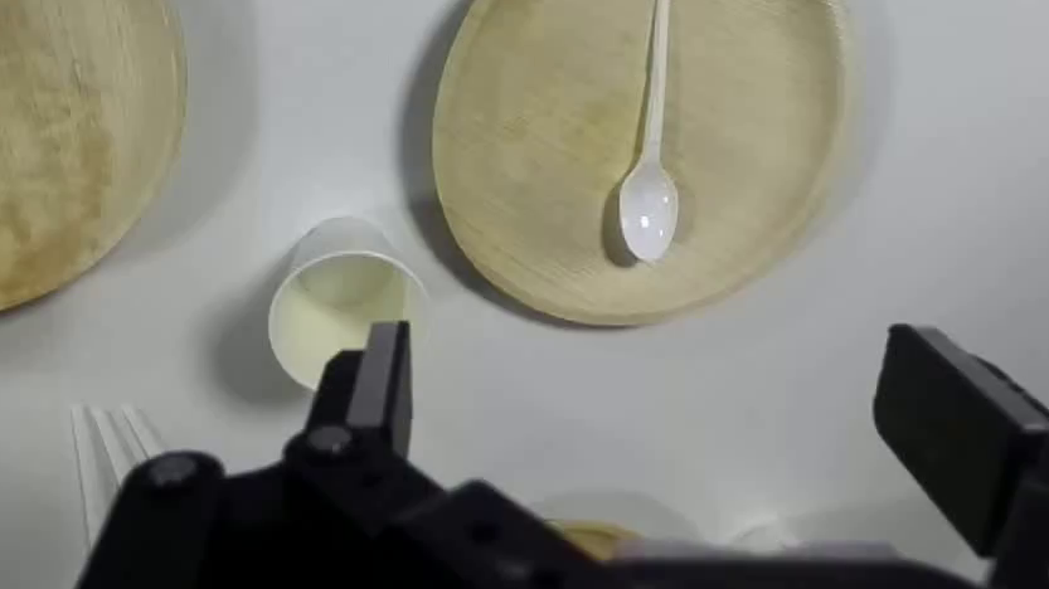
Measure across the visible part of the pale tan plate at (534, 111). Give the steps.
Physical size ≈ 24.4 cm
Edges: (435, 101), (850, 101)
Apparent size = 850 − 435 = 415 px
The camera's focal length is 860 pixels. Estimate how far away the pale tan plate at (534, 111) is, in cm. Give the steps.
Distance = focal length × physical size ÷ apparent size = 860 × 24.4 ÷ 415 = 50.6 cm
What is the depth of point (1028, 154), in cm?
55.6
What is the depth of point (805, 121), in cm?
50.7
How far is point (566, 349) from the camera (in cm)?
54.3
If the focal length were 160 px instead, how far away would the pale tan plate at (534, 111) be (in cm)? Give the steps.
Distance = focal length × physical size ÷ apparent size = 160 × 24.4 ÷ 415 = 9.4 cm
